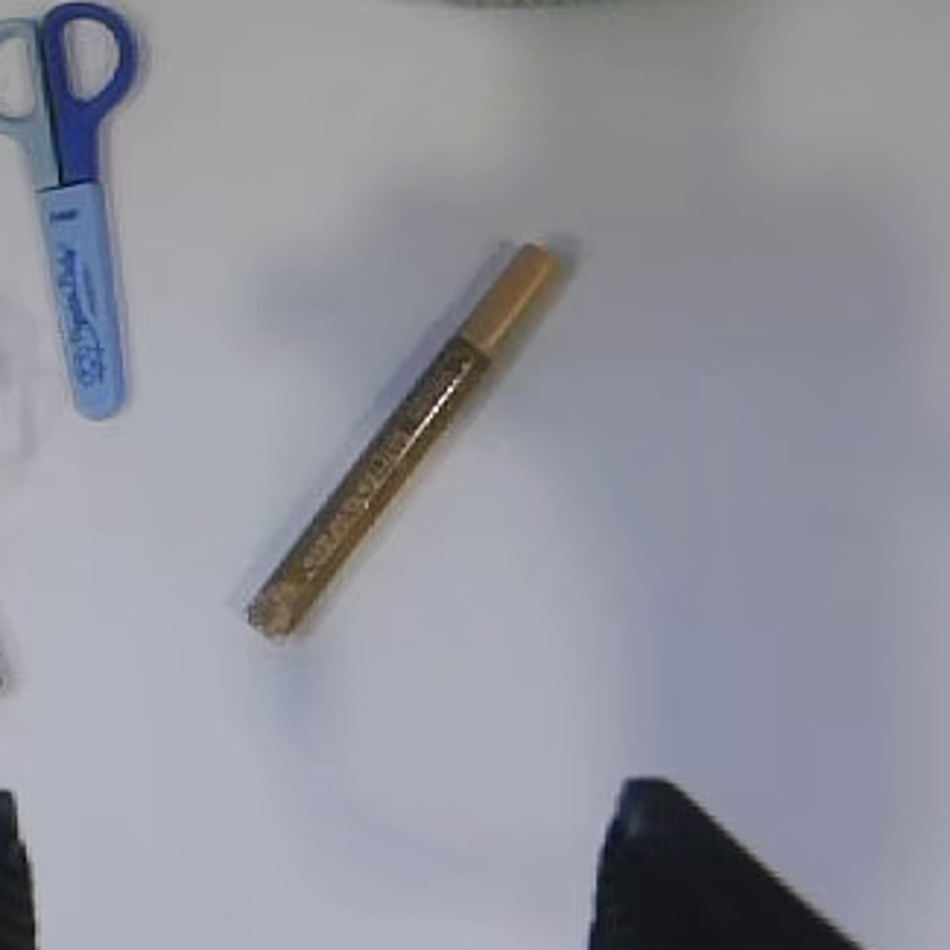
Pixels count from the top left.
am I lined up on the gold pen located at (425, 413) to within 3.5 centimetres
Nope
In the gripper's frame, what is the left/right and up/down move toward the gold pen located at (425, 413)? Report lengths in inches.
The gripper should go 1.5 inches right and 2.4 inches down.
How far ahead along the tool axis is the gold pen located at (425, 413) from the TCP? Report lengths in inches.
Something like 10.6 inches.
